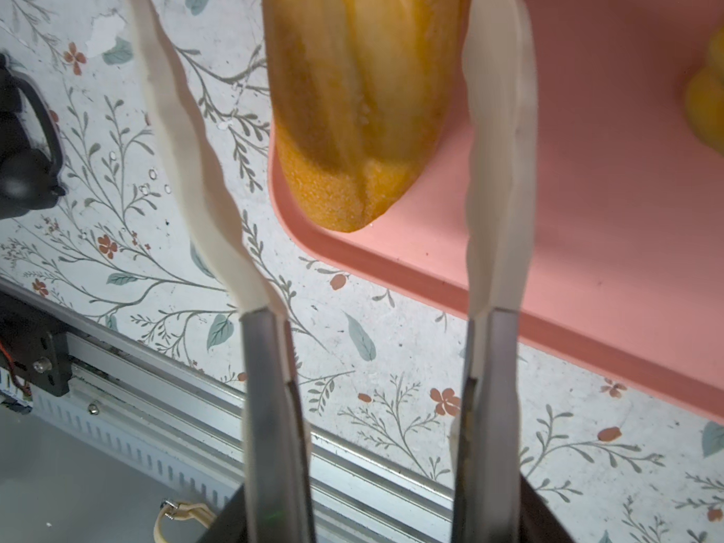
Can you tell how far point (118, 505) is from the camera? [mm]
365 mm

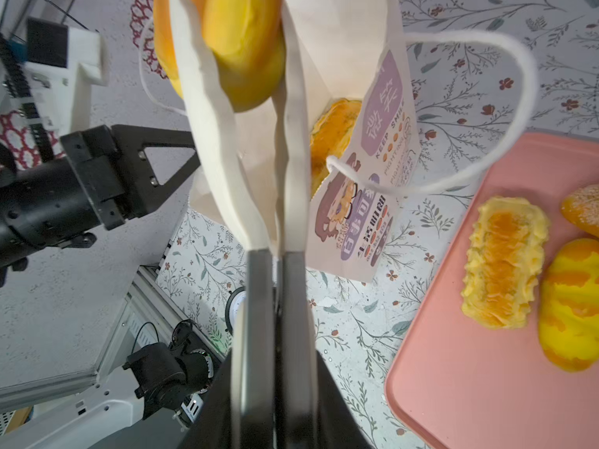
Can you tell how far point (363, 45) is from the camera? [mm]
256 mm

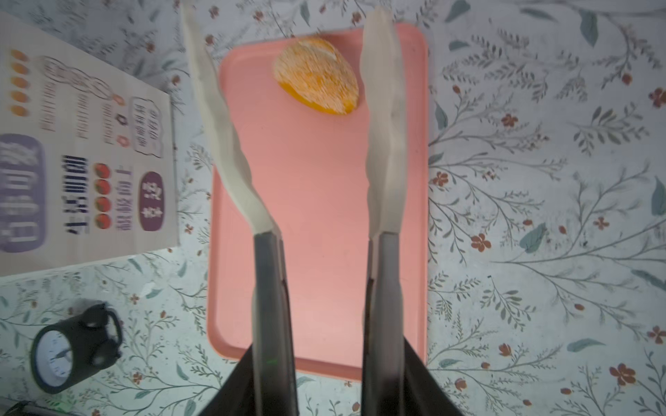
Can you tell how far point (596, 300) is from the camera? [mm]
226 mm

